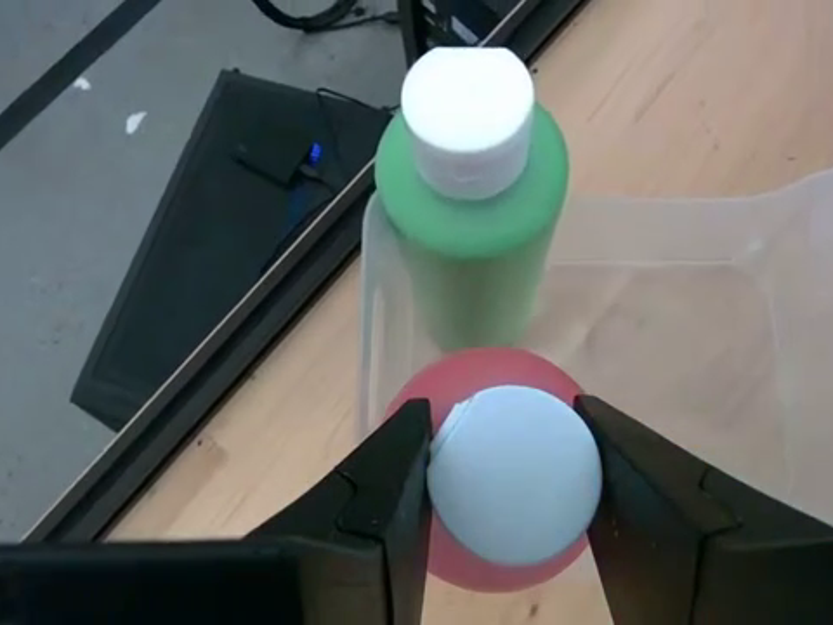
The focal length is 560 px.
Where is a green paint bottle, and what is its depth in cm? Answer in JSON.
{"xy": [472, 150], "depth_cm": 11.5}
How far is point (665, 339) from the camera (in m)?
0.265
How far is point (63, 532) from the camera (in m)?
0.235
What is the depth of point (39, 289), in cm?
102.6
